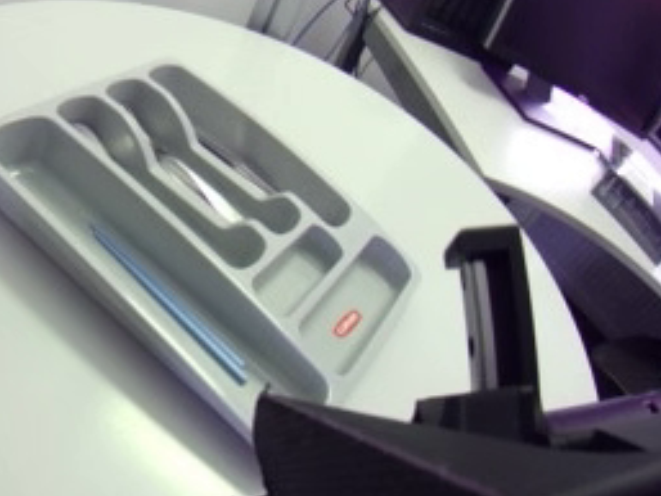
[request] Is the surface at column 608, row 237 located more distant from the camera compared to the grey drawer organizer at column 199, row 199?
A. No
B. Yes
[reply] B.
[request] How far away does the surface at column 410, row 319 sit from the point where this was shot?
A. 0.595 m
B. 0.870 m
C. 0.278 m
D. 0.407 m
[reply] A.
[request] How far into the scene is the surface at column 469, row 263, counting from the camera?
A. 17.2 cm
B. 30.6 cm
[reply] A.
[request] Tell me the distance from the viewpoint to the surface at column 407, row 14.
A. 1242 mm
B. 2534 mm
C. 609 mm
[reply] A.
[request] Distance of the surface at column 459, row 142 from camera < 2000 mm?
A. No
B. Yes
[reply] B.
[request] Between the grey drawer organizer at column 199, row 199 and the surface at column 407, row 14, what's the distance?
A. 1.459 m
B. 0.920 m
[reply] B.
